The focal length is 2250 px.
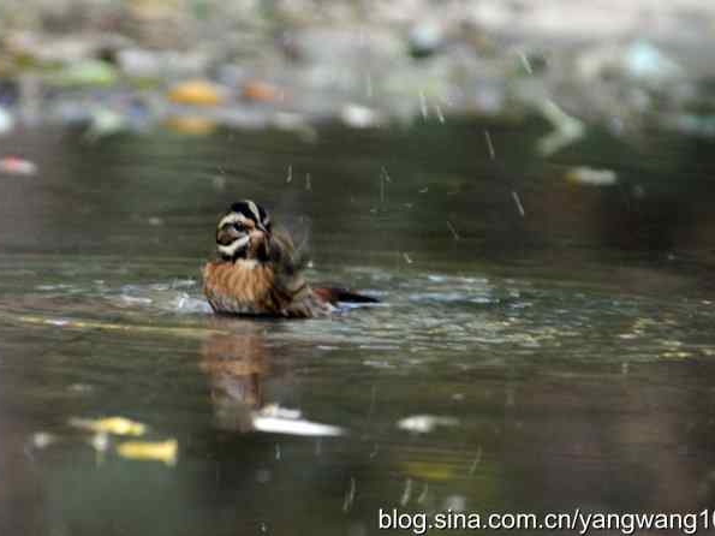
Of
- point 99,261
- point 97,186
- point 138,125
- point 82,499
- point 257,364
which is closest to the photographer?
point 82,499

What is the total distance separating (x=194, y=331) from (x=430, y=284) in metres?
1.55

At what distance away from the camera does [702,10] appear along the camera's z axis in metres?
20.7

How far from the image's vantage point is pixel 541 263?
32.0 feet

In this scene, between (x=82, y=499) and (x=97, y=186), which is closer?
(x=82, y=499)

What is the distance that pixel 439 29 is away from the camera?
1882cm

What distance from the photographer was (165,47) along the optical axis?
55.2ft

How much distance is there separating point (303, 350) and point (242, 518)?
227 centimetres

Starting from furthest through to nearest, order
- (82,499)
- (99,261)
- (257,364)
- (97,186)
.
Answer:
(97,186)
(99,261)
(257,364)
(82,499)

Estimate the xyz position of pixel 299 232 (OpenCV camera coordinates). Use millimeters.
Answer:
(-220, -135, 8616)

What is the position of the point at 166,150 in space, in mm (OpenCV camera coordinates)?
(-1118, -686, 13188)

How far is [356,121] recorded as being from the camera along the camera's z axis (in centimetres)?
1528

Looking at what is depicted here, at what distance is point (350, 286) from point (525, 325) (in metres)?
1.12

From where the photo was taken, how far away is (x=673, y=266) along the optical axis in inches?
391

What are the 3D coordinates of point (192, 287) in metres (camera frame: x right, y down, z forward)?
(-0.64, 0.08, 8.78)

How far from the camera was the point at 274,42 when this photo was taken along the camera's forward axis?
17793mm

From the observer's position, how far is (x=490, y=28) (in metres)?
19.2

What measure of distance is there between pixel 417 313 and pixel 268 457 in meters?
2.64

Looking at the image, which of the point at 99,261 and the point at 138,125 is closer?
the point at 99,261

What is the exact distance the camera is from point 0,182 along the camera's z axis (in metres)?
11.7

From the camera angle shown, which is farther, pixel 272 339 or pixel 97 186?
pixel 97 186

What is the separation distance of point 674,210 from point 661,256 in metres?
1.69

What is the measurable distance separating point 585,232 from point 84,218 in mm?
2432
